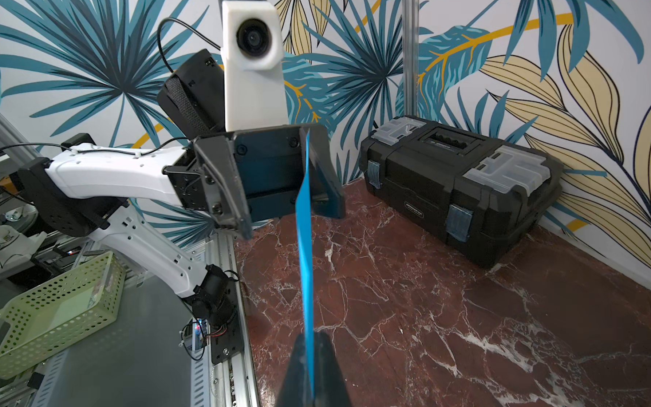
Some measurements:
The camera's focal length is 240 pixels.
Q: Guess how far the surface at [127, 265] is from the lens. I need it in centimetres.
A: 76.5 cm
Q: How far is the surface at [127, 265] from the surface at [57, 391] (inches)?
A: 12.5 in
